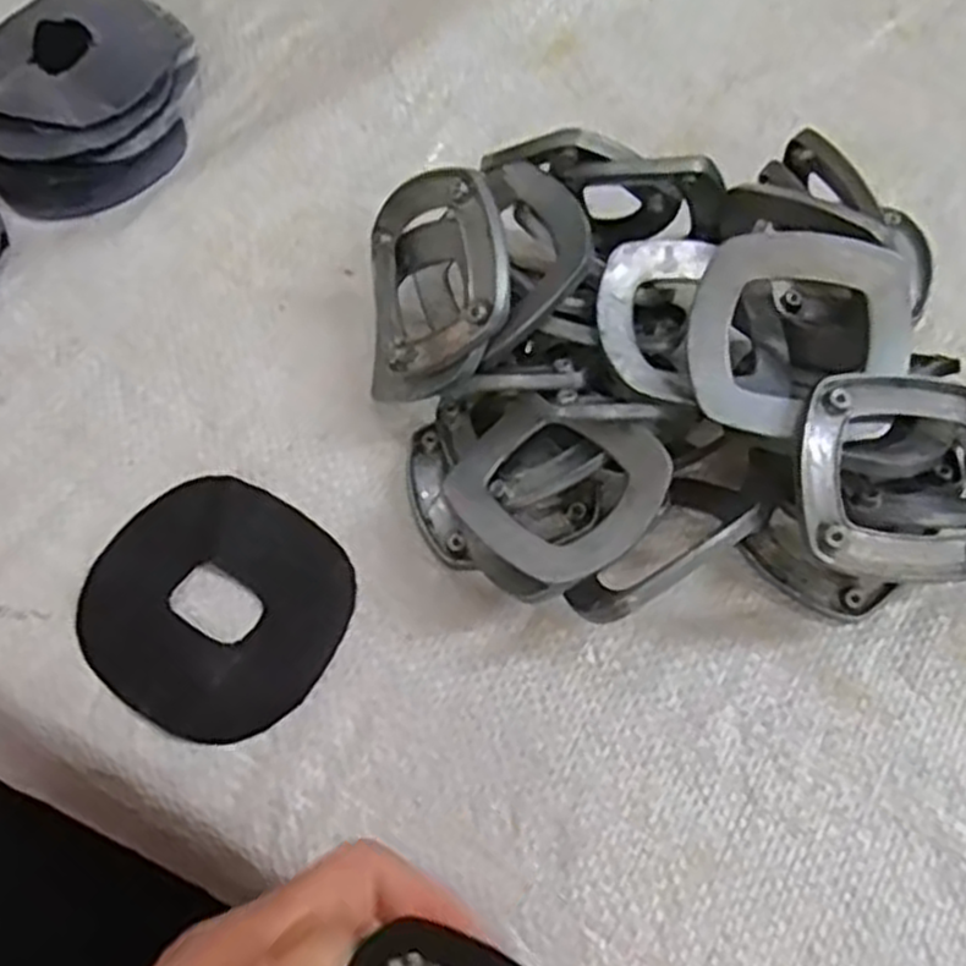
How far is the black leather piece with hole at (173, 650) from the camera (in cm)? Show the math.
Edges: (293, 508), (136, 712)
Physical span ≈ 8.2 cm
Span in pixels = √((293 − 136)² + (712 − 508)²) = 257 px
Focal length ≈ 930 px
Depth = focal length × physical span ÷ span in pixels = 930 × 8.2 ÷ 257 = 29.7 cm
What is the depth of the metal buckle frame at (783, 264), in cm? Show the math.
Edges: (686, 336), (912, 334)
Physical span ≈ 6.4 cm
Span in pixels = √((912 − 686)² + (336 − 334)²) = 226 px
Depth = focal length × physical span ÷ span in pixels = 930 × 6.4 ÷ 226 = 26.3 cm
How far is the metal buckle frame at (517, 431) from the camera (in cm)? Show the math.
Edges: (645, 426), (497, 584)
Physical span ≈ 6.5 cm
Span in pixels = √((645 − 497)² + (584 − 426)²) = 216 px
Depth = focal length × physical span ÷ span in pixels = 930 × 6.5 ÷ 216 = 28.0 cm
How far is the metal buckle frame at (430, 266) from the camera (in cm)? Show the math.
Edges: (434, 170), (434, 395)
Physical span ≈ 7.3 cm
Span in pixels = 395 − 170 = 225 px
Depth = focal length × physical span ÷ span in pixels = 930 × 7.3 ÷ 225 = 30.2 cm
